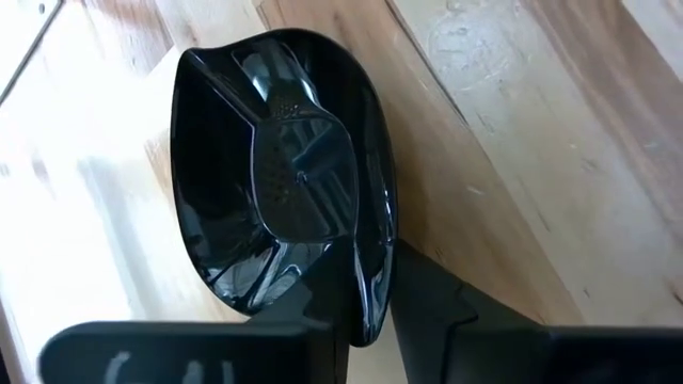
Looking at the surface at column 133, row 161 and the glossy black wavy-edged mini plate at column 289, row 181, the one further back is the surface at column 133, row 161.
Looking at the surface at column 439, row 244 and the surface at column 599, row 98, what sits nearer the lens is the surface at column 599, row 98.
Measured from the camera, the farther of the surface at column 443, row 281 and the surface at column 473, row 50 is the surface at column 473, row 50.
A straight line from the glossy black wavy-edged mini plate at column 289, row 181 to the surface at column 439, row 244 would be 0.052m long.
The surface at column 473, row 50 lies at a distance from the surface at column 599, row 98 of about 0.036m.
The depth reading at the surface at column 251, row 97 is 0.118m.
